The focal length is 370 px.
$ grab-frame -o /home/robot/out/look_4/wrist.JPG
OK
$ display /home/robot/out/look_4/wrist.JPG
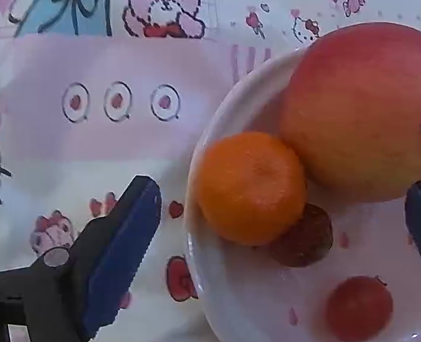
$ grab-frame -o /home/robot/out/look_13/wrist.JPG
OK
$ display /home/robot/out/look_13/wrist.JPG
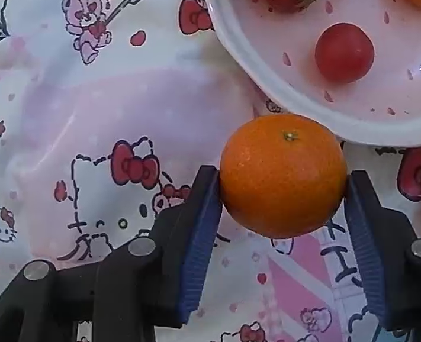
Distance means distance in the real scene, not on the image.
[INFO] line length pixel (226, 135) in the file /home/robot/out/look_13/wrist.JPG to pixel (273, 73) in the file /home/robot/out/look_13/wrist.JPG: 4 cm
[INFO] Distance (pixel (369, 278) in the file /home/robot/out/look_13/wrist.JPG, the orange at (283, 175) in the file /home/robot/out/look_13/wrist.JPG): 4 cm
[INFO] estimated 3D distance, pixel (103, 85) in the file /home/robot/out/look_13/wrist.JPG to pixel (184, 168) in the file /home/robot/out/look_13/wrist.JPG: 6 cm
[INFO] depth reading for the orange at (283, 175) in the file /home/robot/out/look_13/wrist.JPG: 10 cm
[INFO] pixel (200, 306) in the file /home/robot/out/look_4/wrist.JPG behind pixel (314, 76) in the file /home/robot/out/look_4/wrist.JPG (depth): 3 cm
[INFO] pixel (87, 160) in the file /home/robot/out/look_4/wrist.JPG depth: 17 cm
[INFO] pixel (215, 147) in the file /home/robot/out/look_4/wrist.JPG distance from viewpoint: 14 cm
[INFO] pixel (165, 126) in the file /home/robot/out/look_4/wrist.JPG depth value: 17 cm
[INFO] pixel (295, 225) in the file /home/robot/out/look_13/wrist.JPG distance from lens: 11 cm
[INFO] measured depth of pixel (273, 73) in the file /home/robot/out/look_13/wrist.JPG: 17 cm
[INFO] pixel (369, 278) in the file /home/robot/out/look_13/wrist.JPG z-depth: 8 cm
